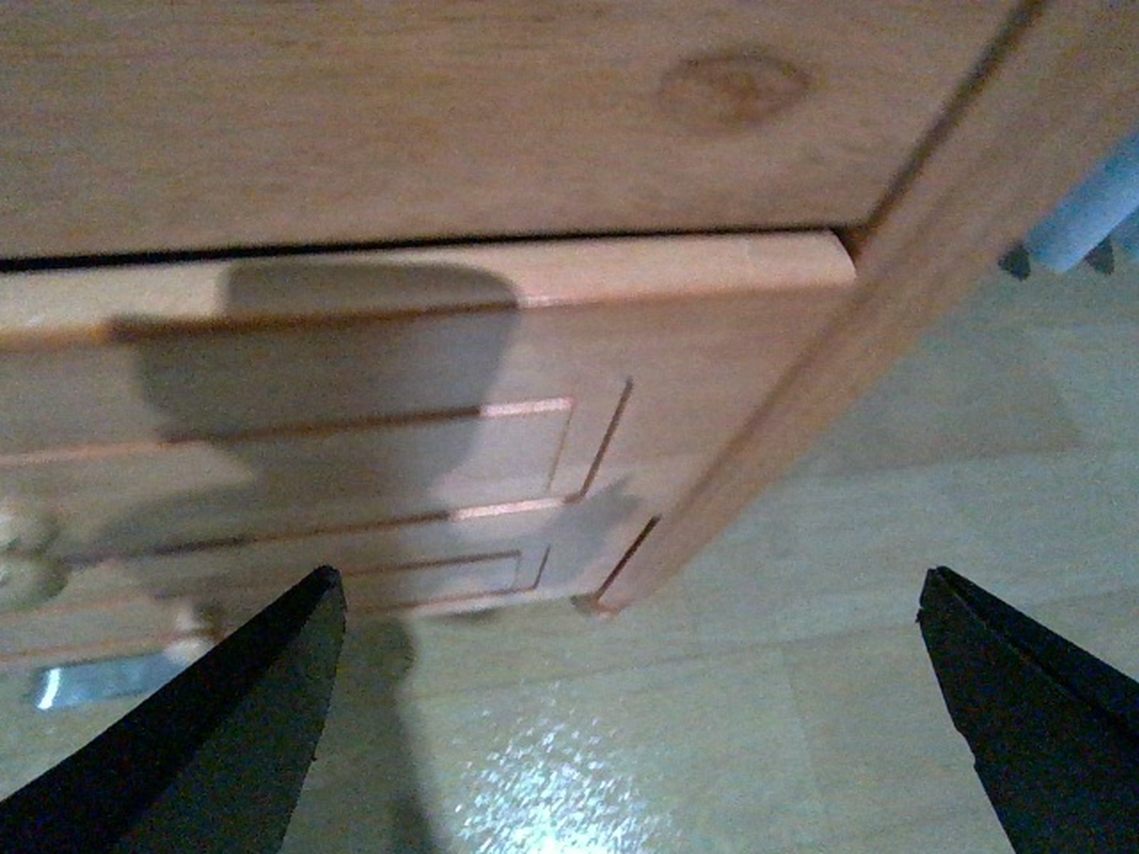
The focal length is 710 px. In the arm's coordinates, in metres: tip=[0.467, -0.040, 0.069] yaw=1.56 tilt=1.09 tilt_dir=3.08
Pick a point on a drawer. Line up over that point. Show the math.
Drawer: pixel (196, 125)
Spot straight below the gripper: (520, 812)
Error right in the image ≈ -0.060 m
Error up in the image ≈ 0.047 m
Image right, in the arm's axes = (cos(yaw), sin(yaw)) = (cos(1.56), sin(1.56)) = (0.011, 1.000)
Image up, in the arm's axes = (-sin(yaw), cos(yaw)) = (-1.000, 0.011)
Move = error right · image right + error up · image up = -0.060 · (0.011, 1.000) + 0.047 · (-1.000, 0.011) = (-0.048, -0.059) m
New position = tip + move = (0.467, -0.040) + (-0.048, -0.059) = (0.419, -0.099) m
Distance to move = √((-0.048)² + (-0.059)²) = 0.076 m
Lined up to begin with (within 0.02 m)? 0.076 ≥ 0.02, so no
